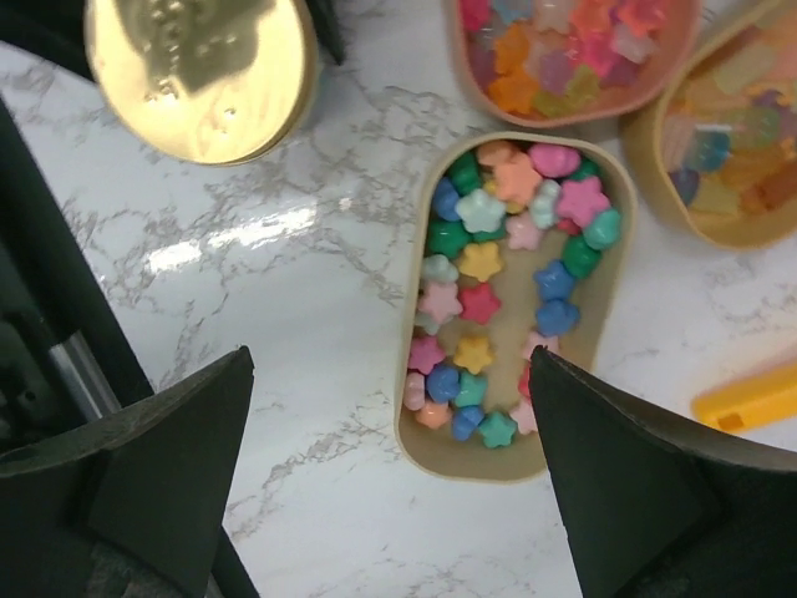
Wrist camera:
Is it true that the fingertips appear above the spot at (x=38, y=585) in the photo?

yes

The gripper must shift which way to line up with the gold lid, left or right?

left

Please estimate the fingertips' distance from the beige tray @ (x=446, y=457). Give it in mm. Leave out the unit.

160

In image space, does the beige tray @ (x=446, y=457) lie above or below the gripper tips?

below

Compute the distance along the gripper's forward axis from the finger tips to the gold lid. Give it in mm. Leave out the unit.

101

